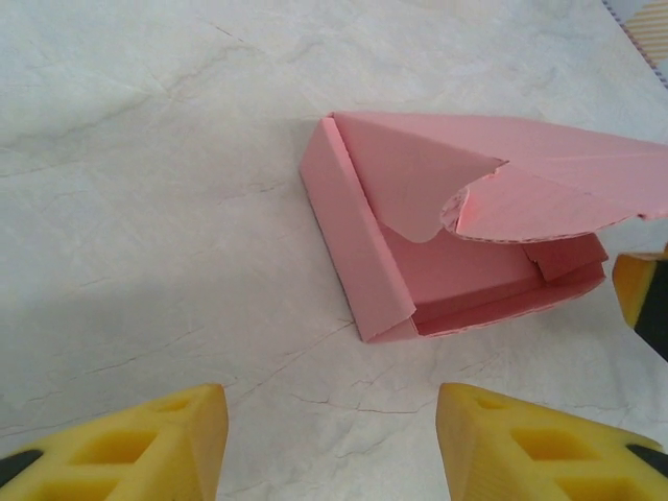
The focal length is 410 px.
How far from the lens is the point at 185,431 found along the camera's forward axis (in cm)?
6.9

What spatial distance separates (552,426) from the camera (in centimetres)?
7.0

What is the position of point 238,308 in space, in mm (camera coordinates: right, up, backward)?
(-39, -25, -179)

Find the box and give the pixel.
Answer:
(438, 224)

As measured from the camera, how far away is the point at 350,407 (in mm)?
179

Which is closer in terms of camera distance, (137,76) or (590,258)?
(137,76)

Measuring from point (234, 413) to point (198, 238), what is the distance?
0.254 feet

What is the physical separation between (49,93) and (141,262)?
0.309 ft

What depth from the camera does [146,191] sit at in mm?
186

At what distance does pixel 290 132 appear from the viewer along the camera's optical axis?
23.6 centimetres

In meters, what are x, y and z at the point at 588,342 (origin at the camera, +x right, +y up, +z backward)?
(0.166, -0.058, -0.259)

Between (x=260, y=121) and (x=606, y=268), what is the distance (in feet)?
0.89

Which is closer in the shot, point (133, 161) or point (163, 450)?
point (163, 450)

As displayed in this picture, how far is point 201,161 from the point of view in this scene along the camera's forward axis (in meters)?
0.20

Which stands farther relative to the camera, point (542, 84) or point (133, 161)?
point (542, 84)

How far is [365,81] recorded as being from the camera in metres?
0.28

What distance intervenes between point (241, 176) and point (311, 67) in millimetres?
108

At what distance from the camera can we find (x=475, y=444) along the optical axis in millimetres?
71
